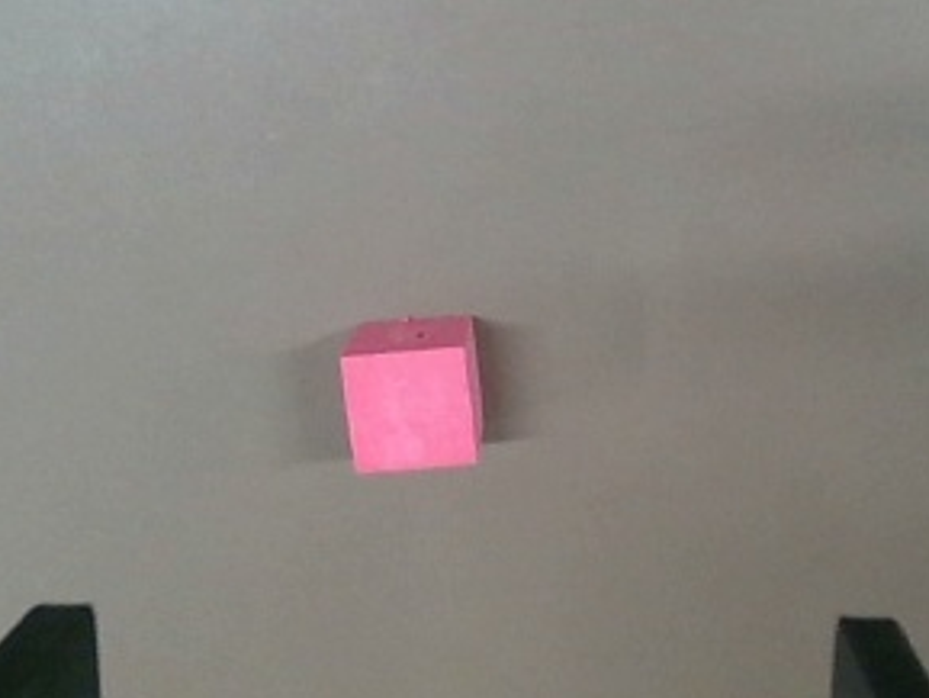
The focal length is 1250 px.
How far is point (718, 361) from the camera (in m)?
0.649
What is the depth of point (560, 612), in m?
0.672
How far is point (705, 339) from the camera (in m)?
0.647
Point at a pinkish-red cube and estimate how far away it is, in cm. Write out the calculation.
Location: (413, 371)
Opposite edges: (344, 400), (478, 388)
Apparent size = sqrt((478 - 344)^2 + (400 - 388)^2) = 135 px
True size ≈ 6.4 cm
Depth = focal length * true size / apparent size = 1250 * 6.4 / 135 = 59.3 cm
